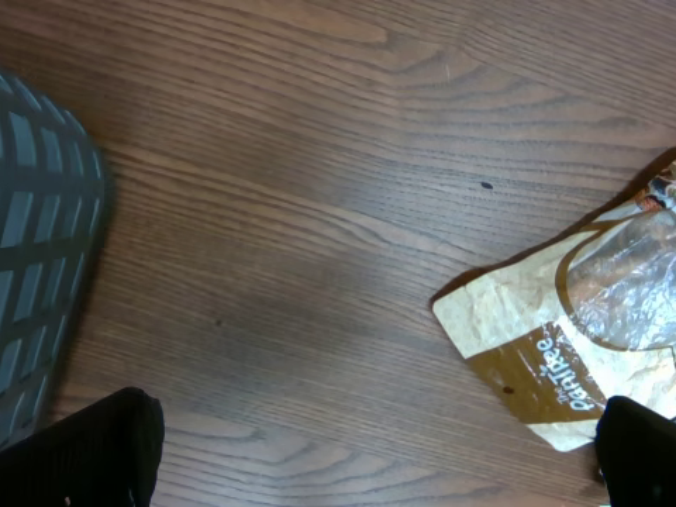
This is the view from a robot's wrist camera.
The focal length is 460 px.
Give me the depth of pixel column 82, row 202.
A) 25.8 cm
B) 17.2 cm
A
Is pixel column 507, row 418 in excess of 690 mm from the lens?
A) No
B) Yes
A
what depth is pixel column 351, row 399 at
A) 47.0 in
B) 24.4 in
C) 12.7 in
C
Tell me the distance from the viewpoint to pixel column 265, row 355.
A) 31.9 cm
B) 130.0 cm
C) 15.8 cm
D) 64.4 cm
A
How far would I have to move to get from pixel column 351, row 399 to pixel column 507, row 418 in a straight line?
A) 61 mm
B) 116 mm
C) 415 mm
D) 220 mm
B
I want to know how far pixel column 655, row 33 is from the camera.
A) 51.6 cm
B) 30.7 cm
B
